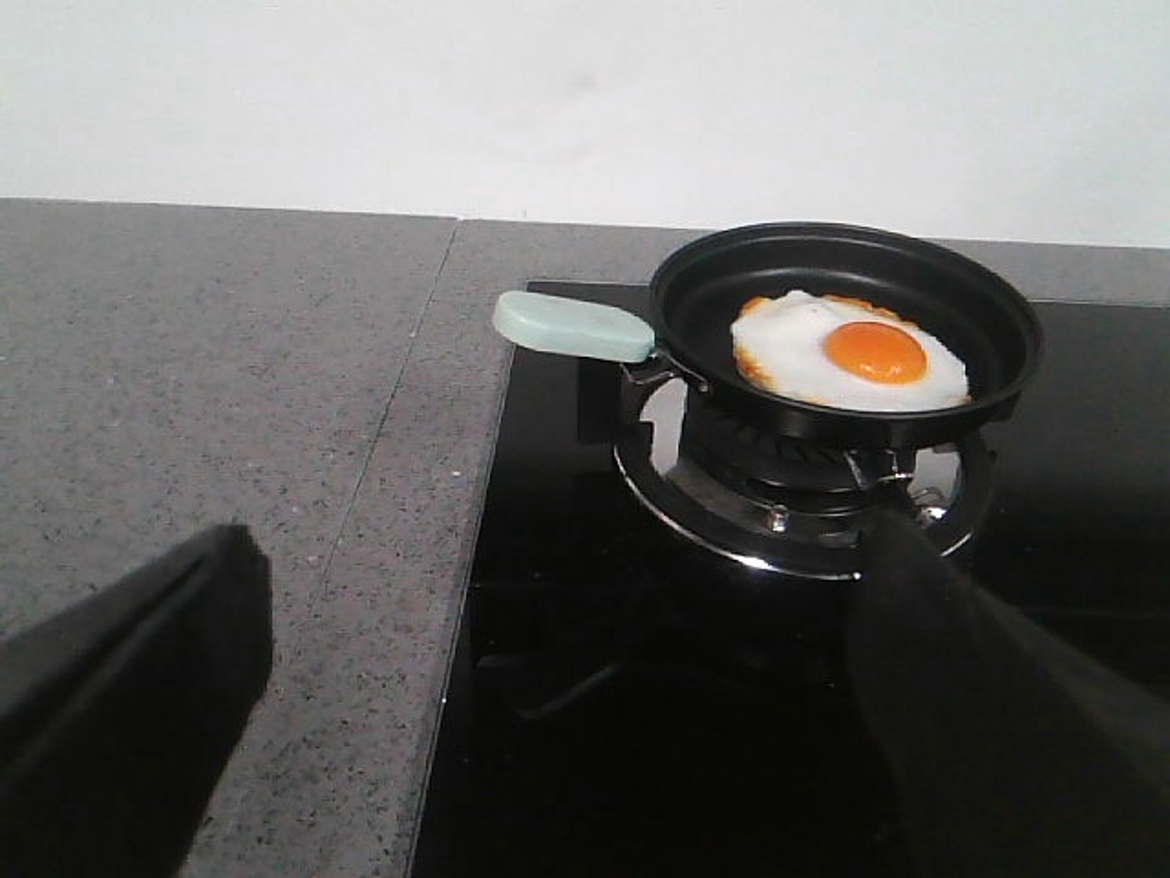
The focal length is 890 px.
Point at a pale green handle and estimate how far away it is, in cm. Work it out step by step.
Position in the image: (551, 324)
Edge pixels: (493, 315), (652, 340)
Span in the image = sqrt((652 - 493)^2 + (340 - 315)^2) = 161 px
True span: about 6.2 cm
Distance from the camera = focal length * true span / span in the image = 890 * 6.2 / 161 = 34.3 cm
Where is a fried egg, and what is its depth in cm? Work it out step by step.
Position in the image: (838, 352)
Edge pixels: (732, 335), (963, 371)
Span in the image = sqrt((963 - 732)^2 + (371 - 335)^2) = 234 px
True span: about 9.7 cm
Distance from the camera = focal length * true span / span in the image = 890 * 9.7 / 234 = 36.9 cm
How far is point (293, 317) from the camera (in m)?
0.546
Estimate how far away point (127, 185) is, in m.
0.670
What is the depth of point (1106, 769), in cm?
6.7
